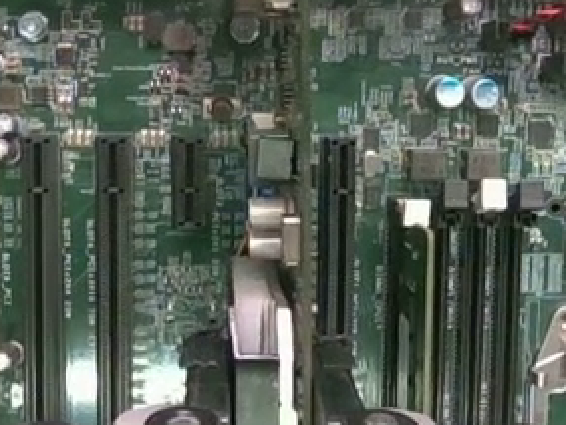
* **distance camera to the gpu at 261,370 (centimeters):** 13.3
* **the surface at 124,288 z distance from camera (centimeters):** 21.8
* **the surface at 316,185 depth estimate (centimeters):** 21.9
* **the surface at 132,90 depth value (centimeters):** 21.1
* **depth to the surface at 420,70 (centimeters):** 21.9
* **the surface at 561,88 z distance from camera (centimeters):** 22.3
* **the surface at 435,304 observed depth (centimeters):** 22.5
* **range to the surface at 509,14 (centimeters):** 21.8
